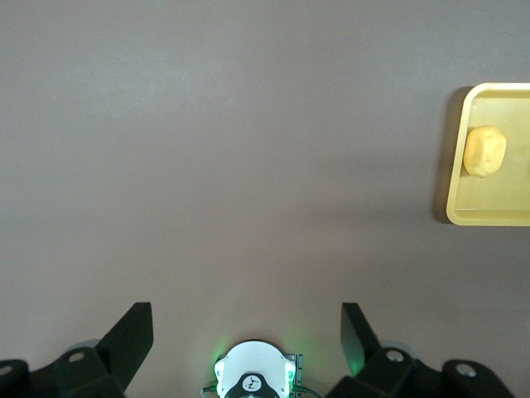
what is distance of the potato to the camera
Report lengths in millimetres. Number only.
565
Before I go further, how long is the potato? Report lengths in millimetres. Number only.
91
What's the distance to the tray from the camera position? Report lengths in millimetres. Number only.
615
